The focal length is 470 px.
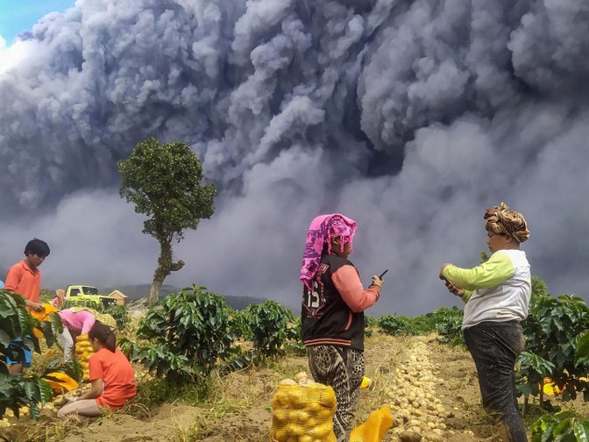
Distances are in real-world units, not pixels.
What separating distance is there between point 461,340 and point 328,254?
782 cm

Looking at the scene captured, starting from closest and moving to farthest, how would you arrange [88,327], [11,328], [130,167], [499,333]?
1. [11,328]
2. [499,333]
3. [88,327]
4. [130,167]

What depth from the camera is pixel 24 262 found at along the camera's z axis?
15.9 feet

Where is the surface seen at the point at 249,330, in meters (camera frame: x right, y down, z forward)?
(-0.63, 1.53, 6.60)

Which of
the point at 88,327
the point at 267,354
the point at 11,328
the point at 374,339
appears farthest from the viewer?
the point at 374,339

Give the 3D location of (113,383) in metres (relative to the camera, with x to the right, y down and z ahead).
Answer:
(-1.64, 1.48, 4.24)

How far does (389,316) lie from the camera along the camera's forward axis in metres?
18.2

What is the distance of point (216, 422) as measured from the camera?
378 cm

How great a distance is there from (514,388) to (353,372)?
3.76ft

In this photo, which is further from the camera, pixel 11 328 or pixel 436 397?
pixel 436 397

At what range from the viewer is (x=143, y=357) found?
4418 mm

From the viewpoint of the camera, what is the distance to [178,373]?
187 inches

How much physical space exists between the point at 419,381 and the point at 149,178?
1649 centimetres

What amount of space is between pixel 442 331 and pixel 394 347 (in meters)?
2.08

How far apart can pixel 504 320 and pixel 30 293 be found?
4494 mm

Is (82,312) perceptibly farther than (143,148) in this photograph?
No

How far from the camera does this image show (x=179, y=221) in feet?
66.6

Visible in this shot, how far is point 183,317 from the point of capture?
4763 millimetres

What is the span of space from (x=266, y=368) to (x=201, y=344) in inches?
73.9

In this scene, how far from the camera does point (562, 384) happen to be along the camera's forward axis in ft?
13.0

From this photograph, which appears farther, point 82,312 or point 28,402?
point 82,312

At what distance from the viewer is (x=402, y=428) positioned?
3949mm

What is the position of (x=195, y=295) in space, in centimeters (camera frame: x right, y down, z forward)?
(-107, 81, 508)
